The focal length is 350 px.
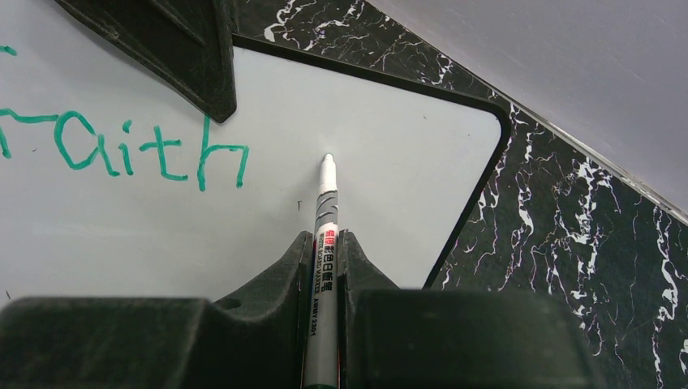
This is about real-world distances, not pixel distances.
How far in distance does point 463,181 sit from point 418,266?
68 millimetres

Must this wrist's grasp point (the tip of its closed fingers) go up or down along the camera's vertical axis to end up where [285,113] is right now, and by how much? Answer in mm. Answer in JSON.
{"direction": "up", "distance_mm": 61}

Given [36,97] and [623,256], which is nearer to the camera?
[36,97]

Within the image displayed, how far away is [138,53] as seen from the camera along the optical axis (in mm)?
146

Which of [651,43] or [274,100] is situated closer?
[274,100]

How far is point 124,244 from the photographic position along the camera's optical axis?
0.205 m

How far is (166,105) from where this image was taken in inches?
6.68

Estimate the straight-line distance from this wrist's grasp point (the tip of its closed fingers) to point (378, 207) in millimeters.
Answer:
72

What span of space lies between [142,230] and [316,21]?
382mm

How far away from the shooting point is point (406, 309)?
1.29 inches

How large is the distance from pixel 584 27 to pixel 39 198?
0.570m

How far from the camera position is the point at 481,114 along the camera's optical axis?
0.191m

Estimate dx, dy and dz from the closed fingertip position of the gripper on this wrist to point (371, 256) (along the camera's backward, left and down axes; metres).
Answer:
(-0.084, -0.026, 0.021)

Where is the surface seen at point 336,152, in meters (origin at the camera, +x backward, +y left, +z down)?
(-0.192, 0.005, -0.025)

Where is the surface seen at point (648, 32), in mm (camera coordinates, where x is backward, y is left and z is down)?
(-409, -357, -195)

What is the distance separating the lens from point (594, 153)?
20.84 inches

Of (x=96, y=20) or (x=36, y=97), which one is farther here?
(x=36, y=97)

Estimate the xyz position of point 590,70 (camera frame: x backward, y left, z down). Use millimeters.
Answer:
(-469, -331, -173)

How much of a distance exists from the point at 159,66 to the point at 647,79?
1.830 feet

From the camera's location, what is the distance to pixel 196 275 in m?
0.223

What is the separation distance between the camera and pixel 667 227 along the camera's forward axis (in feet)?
1.654

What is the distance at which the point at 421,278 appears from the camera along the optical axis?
9.86 inches

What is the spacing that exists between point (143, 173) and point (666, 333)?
0.573 metres

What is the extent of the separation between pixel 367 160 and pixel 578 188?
42.3cm

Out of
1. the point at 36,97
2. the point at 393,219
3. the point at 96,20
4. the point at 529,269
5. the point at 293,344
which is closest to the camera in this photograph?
the point at 293,344

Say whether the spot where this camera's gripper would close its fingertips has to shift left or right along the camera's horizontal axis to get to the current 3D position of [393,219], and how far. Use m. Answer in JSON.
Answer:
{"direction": "right", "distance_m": 0.038}

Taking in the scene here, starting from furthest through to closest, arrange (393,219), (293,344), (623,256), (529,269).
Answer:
(623,256) > (529,269) > (393,219) > (293,344)
